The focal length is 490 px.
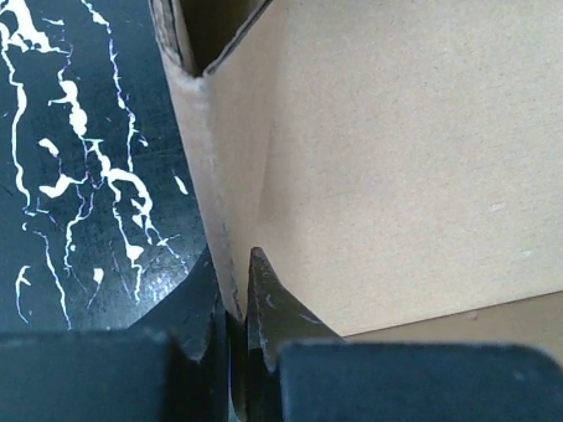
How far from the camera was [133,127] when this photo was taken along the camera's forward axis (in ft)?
0.757

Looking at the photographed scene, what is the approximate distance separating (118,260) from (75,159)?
2.12 inches

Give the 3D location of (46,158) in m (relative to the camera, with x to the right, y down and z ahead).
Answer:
(-0.116, -0.026, 0.230)

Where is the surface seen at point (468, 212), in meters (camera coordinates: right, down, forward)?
(0.067, 0.001, 0.178)

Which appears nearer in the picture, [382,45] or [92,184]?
[382,45]

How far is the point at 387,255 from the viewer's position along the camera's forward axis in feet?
0.610

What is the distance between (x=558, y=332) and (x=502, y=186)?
0.077 m

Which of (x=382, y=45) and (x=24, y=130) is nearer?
(x=382, y=45)

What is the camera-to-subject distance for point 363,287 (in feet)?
0.644

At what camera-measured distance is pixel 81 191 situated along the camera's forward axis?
0.755 feet

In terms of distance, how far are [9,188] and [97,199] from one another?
0.149 feet

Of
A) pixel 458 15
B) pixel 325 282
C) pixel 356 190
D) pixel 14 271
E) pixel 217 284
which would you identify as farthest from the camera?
pixel 14 271

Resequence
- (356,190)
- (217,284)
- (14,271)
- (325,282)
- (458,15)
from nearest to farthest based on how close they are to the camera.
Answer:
(217,284), (458,15), (356,190), (325,282), (14,271)

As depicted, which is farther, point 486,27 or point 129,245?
point 129,245

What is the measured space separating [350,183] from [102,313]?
0.464 ft

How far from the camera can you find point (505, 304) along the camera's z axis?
0.214 meters

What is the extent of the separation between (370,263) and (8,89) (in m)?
0.194

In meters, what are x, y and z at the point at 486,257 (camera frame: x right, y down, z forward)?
(0.080, 0.018, 0.194)

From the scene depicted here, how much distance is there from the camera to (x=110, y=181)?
0.230 metres

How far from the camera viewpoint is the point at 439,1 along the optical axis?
13.1 cm

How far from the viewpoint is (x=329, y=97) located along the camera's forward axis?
0.464 ft

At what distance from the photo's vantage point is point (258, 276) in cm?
10.1

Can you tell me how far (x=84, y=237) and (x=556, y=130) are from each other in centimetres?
20.1
